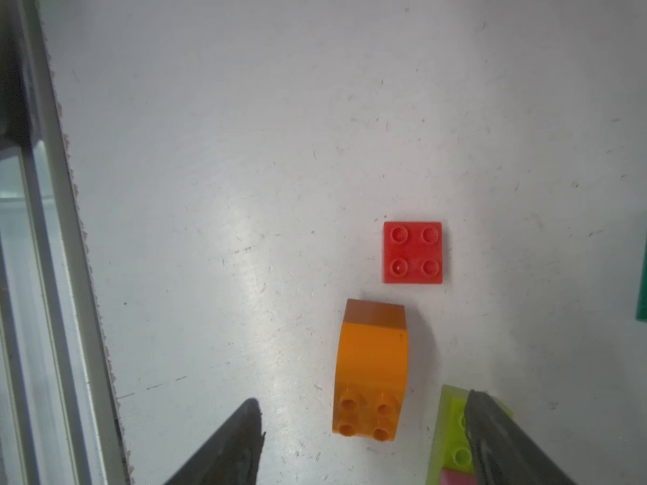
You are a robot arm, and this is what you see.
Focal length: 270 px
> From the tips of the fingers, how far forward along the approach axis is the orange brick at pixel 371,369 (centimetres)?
2.5
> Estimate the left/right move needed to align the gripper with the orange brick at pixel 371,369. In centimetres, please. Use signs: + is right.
0.6
